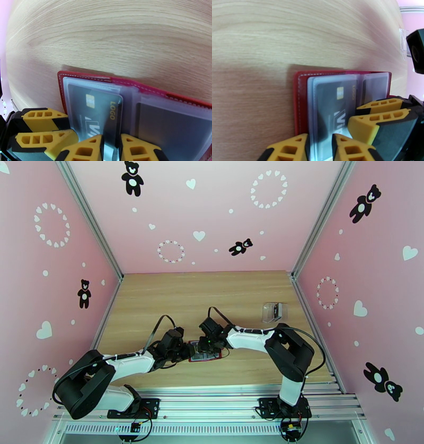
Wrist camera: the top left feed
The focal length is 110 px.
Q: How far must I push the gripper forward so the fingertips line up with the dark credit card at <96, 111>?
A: 1.3 cm
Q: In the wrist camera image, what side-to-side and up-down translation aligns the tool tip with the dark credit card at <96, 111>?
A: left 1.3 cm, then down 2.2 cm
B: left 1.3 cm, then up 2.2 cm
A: B: left 1.3 cm, then up 2.2 cm
